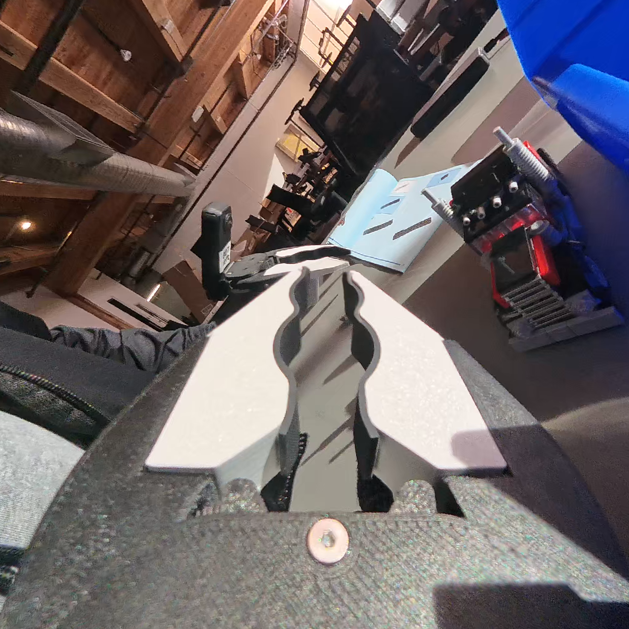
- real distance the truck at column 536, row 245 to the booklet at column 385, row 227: 29 centimeters
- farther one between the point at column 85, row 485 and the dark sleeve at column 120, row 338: the dark sleeve at column 120, row 338
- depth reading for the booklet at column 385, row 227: 41 centimeters
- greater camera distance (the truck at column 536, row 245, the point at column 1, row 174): the point at column 1, row 174
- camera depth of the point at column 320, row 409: 29 centimeters
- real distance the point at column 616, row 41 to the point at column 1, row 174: 333 centimeters
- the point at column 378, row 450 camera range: 7 centimeters
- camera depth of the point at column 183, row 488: 6 centimeters
